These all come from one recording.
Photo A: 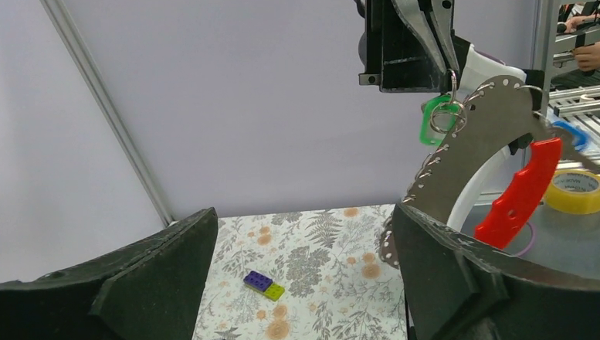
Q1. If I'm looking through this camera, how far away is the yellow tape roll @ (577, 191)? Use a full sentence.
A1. The distance between the lens and the yellow tape roll @ (577, 191) is 0.692 metres.

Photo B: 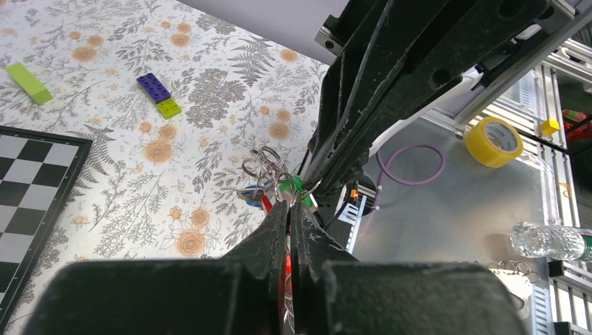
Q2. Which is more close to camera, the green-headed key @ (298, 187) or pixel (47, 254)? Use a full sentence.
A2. From the camera's viewpoint, the closer of the green-headed key @ (298, 187) and pixel (47, 254) is the green-headed key @ (298, 187).

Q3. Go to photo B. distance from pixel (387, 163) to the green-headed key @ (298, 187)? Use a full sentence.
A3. The vector from pixel (387, 163) to the green-headed key @ (298, 187) has a length of 0.472 metres.

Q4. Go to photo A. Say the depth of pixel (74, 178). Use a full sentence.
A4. Pixel (74, 178) has a depth from the camera of 0.802 metres.

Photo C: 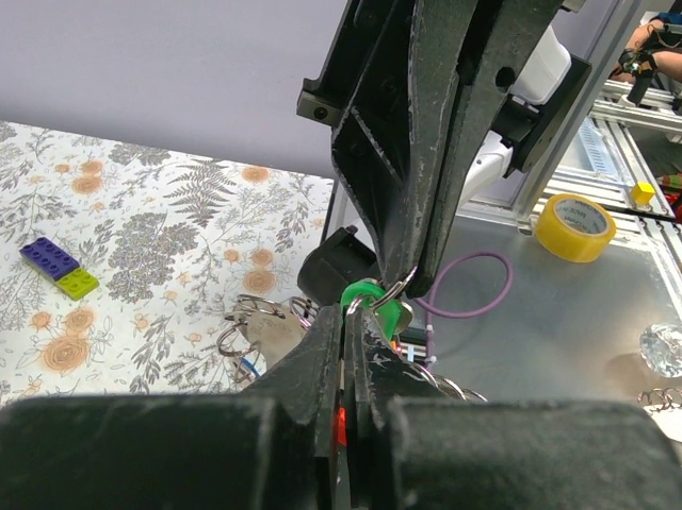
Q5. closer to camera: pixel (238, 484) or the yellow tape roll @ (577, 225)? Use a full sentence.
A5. When pixel (238, 484) and the yellow tape roll @ (577, 225) are compared by distance to the camera, the closer is pixel (238, 484).

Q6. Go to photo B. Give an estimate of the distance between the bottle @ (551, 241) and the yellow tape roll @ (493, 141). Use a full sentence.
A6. The Euclidean distance from the bottle @ (551, 241) to the yellow tape roll @ (493, 141) measures 0.224 metres.

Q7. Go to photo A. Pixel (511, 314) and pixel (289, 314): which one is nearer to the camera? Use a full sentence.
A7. Of the two, pixel (511, 314) and pixel (289, 314), the one nearest the camera is pixel (511, 314).

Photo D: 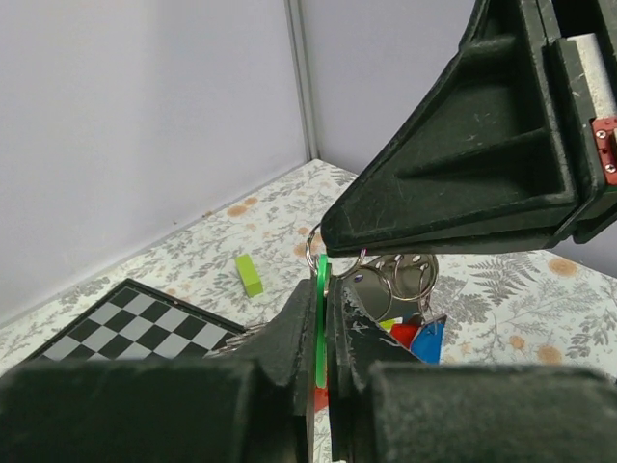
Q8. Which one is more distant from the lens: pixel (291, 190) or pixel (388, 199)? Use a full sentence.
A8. Of pixel (291, 190) and pixel (388, 199), the more remote from the camera is pixel (291, 190).

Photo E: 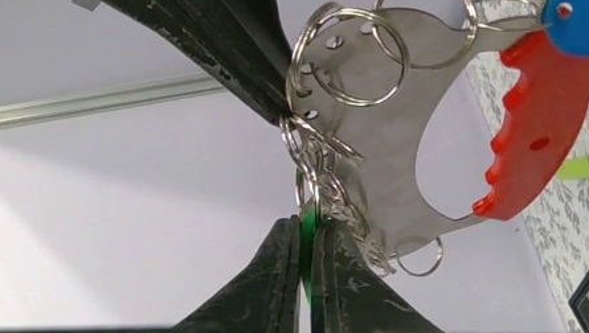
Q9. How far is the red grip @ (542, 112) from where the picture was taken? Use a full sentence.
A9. The depth at the red grip @ (542, 112) is 0.164 metres.

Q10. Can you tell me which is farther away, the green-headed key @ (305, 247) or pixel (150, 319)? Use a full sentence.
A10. Looking at the green-headed key @ (305, 247) and pixel (150, 319), the one further back is pixel (150, 319).

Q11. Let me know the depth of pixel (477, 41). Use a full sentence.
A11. The z-distance from the camera to pixel (477, 41) is 0.144 metres.

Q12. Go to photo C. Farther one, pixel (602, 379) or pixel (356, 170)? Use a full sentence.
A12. Between pixel (356, 170) and pixel (602, 379), the one that lies farther from the camera is pixel (602, 379).

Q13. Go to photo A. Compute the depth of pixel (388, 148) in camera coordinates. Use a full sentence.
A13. The distance between the lens and pixel (388, 148) is 0.816 metres.

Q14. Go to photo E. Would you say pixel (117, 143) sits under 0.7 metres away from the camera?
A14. no

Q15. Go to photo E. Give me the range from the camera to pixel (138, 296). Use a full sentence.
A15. The depth of pixel (138, 296) is 0.899 metres.

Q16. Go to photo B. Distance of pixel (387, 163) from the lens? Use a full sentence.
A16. Along the camera's viewing axis, pixel (387, 163) is 0.597 metres out.

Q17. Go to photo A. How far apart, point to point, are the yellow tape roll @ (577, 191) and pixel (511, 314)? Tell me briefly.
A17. Straight-line distance, the yellow tape roll @ (577, 191) to pixel (511, 314): 0.844 metres.

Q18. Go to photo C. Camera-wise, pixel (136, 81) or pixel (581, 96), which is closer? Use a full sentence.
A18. When pixel (136, 81) and pixel (581, 96) are compared by distance to the camera, the closer is pixel (581, 96).

